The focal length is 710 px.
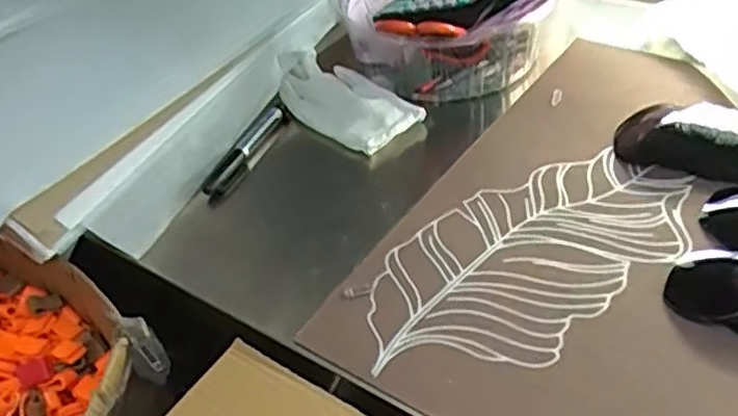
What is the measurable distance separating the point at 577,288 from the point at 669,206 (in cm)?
12.2

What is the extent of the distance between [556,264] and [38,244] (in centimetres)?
41.6

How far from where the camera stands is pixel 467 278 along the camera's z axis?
0.539 meters

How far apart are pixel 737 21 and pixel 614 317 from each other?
49.1 centimetres

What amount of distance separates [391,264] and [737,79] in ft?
1.339

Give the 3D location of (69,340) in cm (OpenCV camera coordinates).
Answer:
(-26.2, 11.6, 61.9)

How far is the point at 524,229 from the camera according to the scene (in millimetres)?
570

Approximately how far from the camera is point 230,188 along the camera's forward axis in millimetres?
659

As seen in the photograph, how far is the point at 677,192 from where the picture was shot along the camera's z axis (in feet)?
1.925

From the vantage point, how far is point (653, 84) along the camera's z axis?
2.343 ft

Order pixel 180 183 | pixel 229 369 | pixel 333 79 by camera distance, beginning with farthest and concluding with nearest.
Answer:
pixel 333 79, pixel 180 183, pixel 229 369

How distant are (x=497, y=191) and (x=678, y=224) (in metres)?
0.146

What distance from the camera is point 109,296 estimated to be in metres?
0.595

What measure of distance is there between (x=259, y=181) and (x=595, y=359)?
352 millimetres

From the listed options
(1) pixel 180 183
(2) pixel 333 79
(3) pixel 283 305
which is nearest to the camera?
(3) pixel 283 305

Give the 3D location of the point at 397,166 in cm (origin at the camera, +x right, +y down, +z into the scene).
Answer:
(2.8, -4.0, 69.4)

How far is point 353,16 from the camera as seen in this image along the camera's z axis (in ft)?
2.679

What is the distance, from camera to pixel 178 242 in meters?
0.640

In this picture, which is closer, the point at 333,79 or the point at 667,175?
the point at 667,175

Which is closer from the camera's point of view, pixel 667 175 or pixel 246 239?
pixel 667 175

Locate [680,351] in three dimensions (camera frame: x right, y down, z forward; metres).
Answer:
(0.207, 0.095, 0.472)

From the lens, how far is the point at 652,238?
0.551 meters

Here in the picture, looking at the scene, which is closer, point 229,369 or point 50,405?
point 229,369
